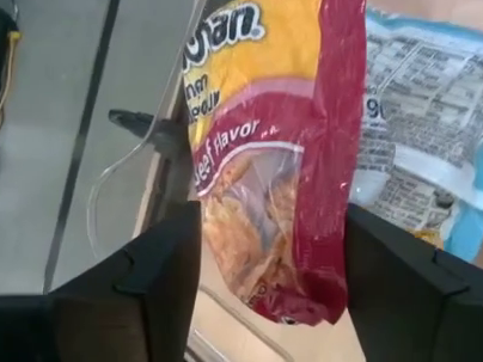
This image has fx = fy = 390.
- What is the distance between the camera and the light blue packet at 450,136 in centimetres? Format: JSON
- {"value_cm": 15.2}
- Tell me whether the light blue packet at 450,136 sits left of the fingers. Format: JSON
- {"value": false}
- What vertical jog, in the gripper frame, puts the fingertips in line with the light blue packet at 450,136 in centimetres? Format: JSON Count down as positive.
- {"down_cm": -0.9}
